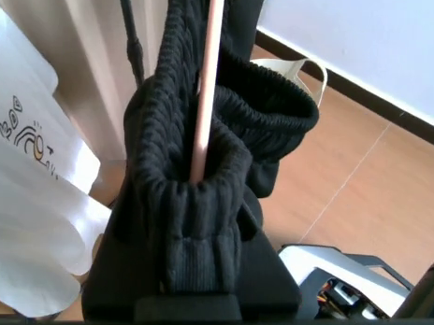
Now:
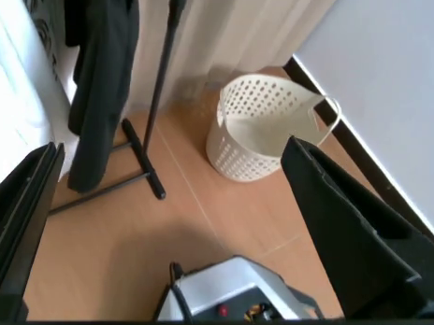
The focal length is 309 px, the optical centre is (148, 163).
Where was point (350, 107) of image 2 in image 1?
[332, 55]
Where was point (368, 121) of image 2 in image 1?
[355, 62]
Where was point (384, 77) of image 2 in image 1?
[353, 16]
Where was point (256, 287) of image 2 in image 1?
[316, 268]
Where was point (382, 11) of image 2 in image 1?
out of view
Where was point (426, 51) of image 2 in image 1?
out of view
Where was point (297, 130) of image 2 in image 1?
hidden
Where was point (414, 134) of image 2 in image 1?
[406, 57]
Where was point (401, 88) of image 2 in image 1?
[374, 20]
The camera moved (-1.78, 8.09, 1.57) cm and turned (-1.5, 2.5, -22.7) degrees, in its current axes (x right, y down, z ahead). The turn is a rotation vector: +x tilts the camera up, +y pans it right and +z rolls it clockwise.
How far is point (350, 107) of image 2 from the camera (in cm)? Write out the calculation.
In image 1: (332, 55)
Lens distortion: small
With the camera's turn undone = (332, 55) rotated by (1.5, -2.5, 22.7) degrees = (344, 125)
Parallax in y = 125 − 107 = 18 px
Pixels from centre = 125 − 163 = -38 px
Depth = (focal length × move down − pixels from centre × move ahead) ÷ parallax = (309 × 8.09 − (-38) × 1.57) ÷ 18 = (2499.81 − (-59.66)) ÷ 18 = 2559.47 ÷ 18 = 142.2 cm
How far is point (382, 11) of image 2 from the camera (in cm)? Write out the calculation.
In image 1: out of view, so can't triangulate
Depth by eye ≈ 116.7 cm
